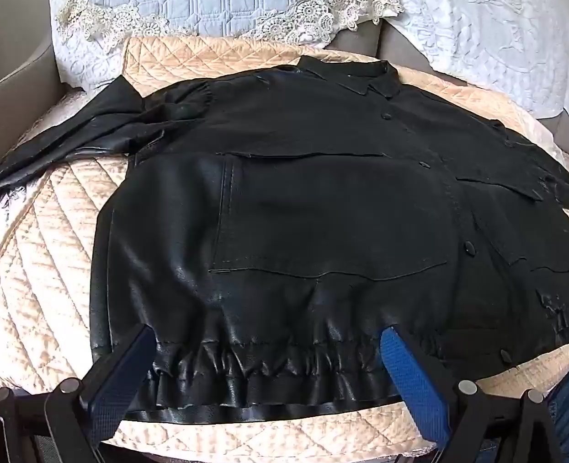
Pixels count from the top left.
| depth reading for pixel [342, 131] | 0.301 meters |
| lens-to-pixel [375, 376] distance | 0.140 meters |
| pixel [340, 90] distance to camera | 0.389 meters |
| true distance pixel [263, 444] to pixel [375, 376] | 0.077 meters |
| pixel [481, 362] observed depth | 0.136 meters |
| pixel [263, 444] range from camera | 0.128 meters |
